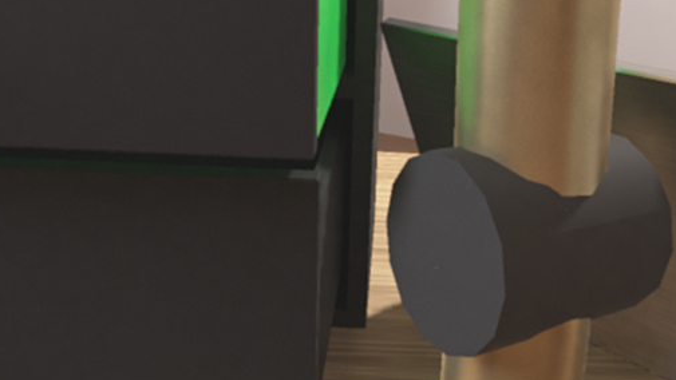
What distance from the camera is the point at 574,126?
262 millimetres

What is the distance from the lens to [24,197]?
32.4cm

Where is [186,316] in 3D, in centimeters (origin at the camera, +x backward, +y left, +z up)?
(-33.6, 6.1, -5.1)

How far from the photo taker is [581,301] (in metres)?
0.276

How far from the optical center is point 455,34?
0.399 m

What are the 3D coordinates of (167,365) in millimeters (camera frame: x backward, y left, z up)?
(-345, 70, -73)

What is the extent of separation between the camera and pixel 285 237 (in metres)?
0.322

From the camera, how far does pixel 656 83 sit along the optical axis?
31.4 centimetres

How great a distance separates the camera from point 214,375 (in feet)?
1.131

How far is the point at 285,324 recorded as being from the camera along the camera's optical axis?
33.5 centimetres

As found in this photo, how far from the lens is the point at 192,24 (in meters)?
0.274
